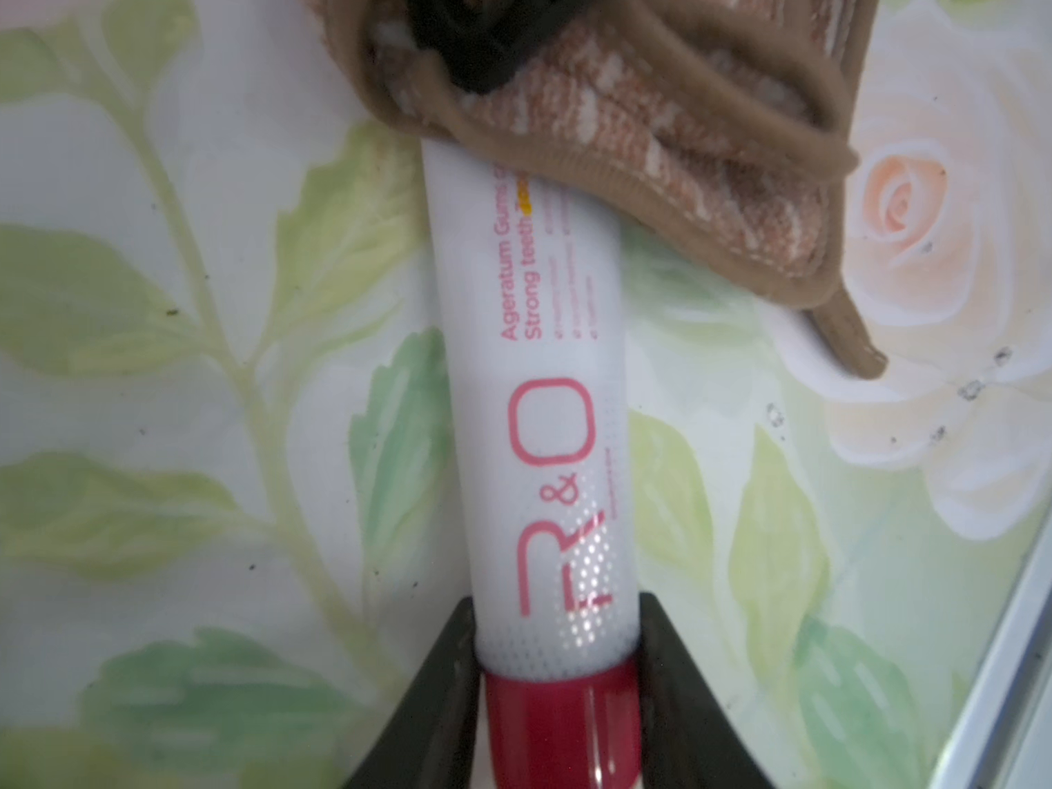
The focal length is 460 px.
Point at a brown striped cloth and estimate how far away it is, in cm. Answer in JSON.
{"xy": [679, 105], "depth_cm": 8.4}
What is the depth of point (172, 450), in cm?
8.9
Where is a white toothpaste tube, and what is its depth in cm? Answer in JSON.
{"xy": [527, 252], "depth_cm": 8.6}
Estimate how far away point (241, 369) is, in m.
0.093
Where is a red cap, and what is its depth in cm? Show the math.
Position in the image: (564, 729)
Endpoints: (490, 734), (639, 722)
Apparent size = sqrt((639 - 490)**2 + (734 - 722)**2) = 149 px
Real size ~ 2.6 cm
Distance = focal length * real size / apparent size = 460 * 2.6 / 149 = 8.0 cm
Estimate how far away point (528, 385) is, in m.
0.084
